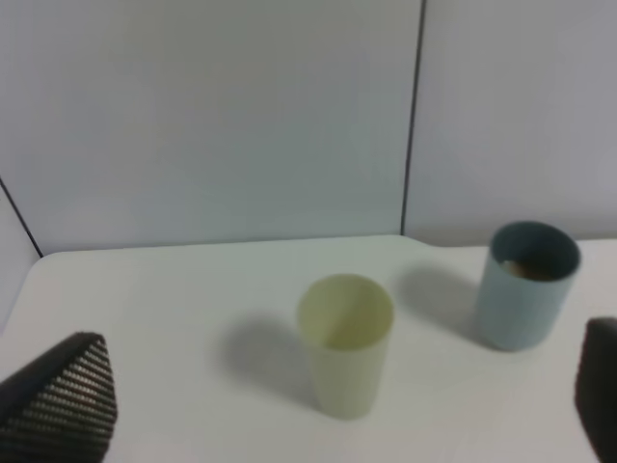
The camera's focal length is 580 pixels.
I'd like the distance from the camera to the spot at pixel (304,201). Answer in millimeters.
612 millimeters.
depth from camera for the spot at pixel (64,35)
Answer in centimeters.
48 centimeters.
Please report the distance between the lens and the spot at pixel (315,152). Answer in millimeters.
571 millimeters.
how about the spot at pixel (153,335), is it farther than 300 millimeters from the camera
Yes.
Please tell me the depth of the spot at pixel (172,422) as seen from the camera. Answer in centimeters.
48 centimeters.
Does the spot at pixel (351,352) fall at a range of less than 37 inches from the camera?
Yes.
